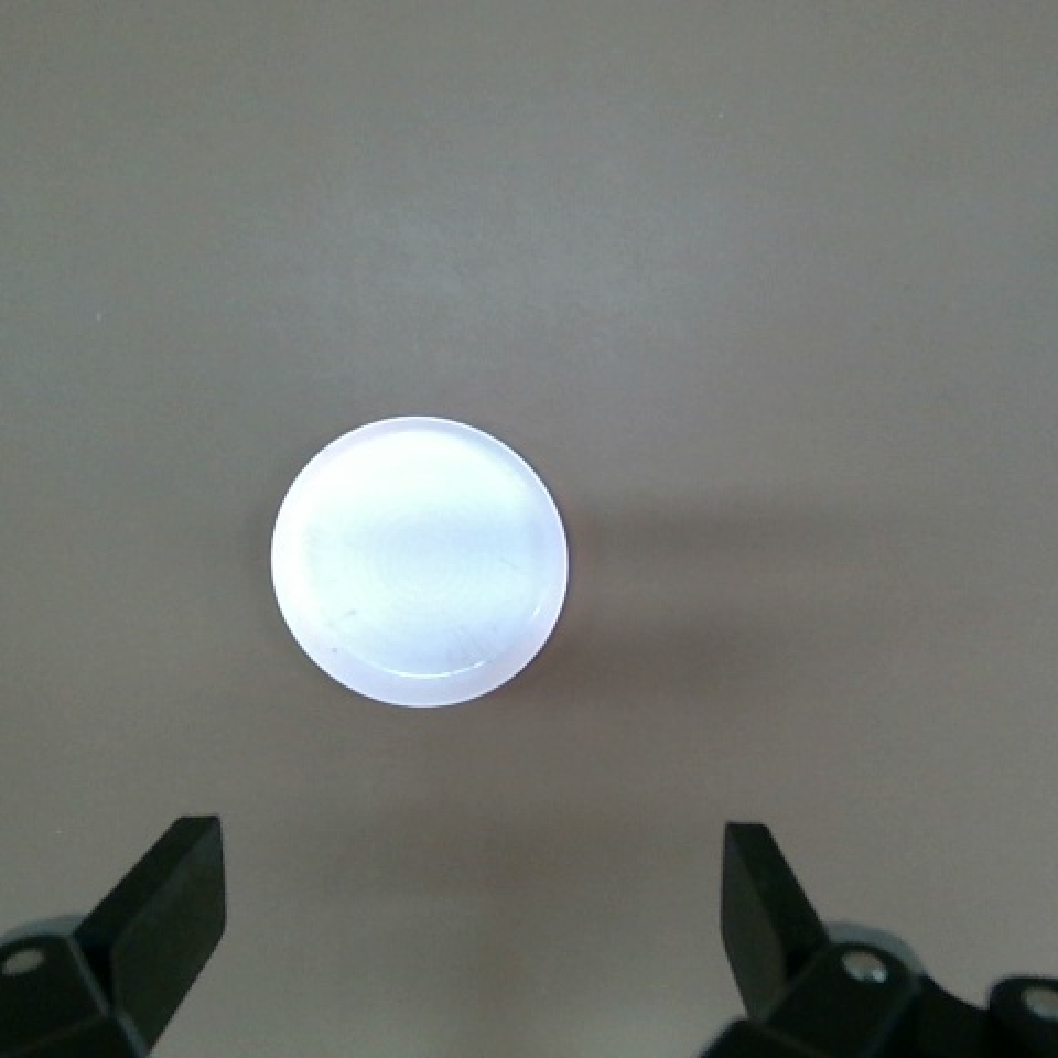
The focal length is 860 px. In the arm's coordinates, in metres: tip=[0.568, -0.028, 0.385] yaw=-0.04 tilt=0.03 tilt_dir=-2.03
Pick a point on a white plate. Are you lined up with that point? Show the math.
White plate: pixel (422, 560)
Going straight down, the gripper lands at: (521, 540)
Offset right in the picture: about -0.064 m
Offset up in the picture: about -0.013 m
Picture right, in the arm's axes = (cos(yaw), sin(yaw)) = (cos(-0.04), sin(-0.04)) = (0.999, -0.040)
Picture up, in the arm's axes = (-sin(yaw), cos(yaw)) = (0.040, 0.999)
Move = offset right * picture right + offset up * picture up = -0.064 * (0.999, -0.040) + (-0.013) * (0.040, 0.999) = (-0.064, -0.010) m
Goal = tip + move = (0.568, -0.028) + (-0.064, -0.010) = (0.504, -0.038) m
Length of the move = sqrt((-0.064)^2 + (-0.010)^2) = 0.065 m
Lined up (within 0.02 m)? 0.065 >= 0.02, so no
